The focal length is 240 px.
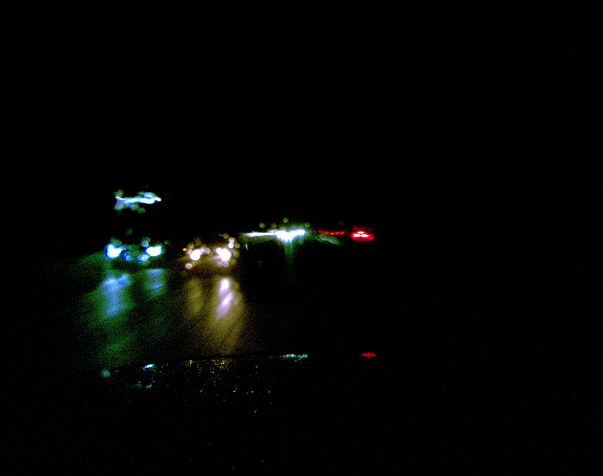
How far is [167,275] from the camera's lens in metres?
9.61

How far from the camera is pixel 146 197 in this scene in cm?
1260

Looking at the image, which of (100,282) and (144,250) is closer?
(100,282)

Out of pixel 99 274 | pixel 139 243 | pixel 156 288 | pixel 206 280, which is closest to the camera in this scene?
pixel 156 288

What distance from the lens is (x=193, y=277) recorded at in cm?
907

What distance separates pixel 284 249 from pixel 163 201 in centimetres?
1063

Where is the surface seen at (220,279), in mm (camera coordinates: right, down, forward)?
(-3062, 1568, 9029)

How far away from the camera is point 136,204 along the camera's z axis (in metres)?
11.5

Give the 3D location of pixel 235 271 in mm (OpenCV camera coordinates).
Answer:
(-2782, 1385, 10027)

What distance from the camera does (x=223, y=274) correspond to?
9.55 m

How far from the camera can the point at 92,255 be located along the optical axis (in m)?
14.8

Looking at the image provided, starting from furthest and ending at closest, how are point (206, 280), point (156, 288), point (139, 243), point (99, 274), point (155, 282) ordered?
point (139, 243), point (99, 274), point (206, 280), point (155, 282), point (156, 288)

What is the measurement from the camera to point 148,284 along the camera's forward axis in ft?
26.2

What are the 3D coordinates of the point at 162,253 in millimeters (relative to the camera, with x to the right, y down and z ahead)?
(-6789, 755, 11590)

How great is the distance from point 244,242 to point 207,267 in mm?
3342

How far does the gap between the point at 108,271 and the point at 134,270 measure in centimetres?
127

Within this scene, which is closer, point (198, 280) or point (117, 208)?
point (198, 280)

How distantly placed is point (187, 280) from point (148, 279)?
1663mm

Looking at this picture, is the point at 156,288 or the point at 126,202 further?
the point at 126,202

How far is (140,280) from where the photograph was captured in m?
8.72

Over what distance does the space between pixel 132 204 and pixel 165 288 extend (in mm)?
6628

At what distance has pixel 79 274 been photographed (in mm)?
10331

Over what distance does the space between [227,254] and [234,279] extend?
1579 millimetres
